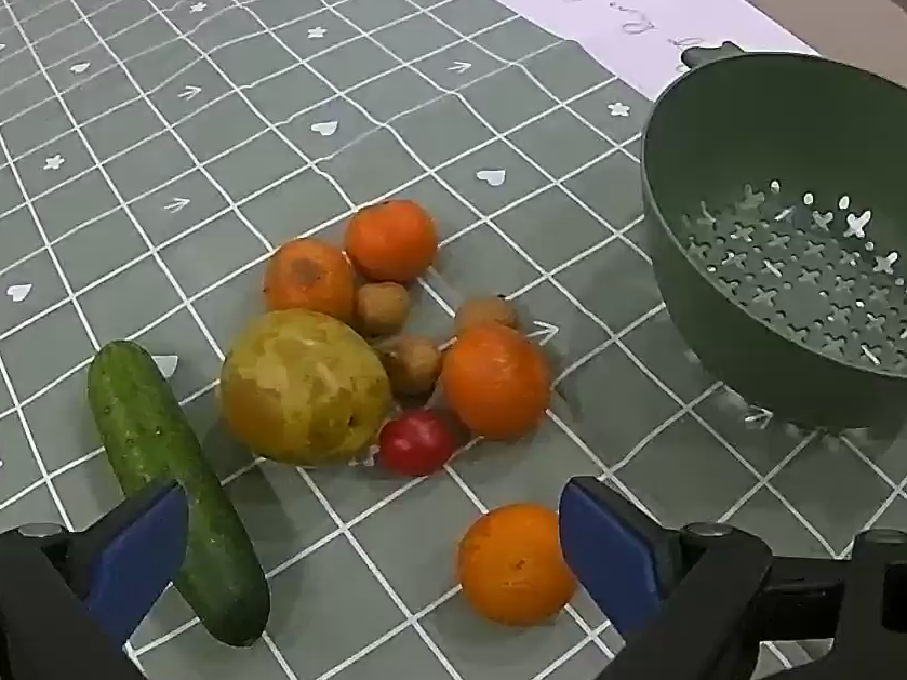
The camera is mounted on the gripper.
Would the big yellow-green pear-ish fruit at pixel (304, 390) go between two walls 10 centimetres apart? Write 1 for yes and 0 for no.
1
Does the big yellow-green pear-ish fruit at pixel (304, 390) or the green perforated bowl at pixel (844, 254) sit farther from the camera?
The green perforated bowl, by depth.
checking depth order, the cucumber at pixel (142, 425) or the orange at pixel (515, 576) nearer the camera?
It's the orange.
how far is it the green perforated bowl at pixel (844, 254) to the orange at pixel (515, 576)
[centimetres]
26.1 centimetres
